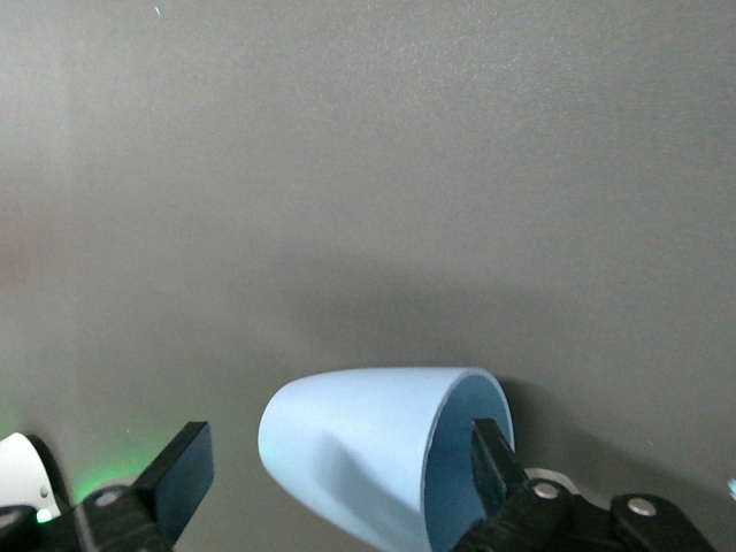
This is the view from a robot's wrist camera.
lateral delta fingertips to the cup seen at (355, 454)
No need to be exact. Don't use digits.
Right five millimetres.
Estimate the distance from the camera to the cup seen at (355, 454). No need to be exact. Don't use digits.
One hundred sixty-one millimetres.
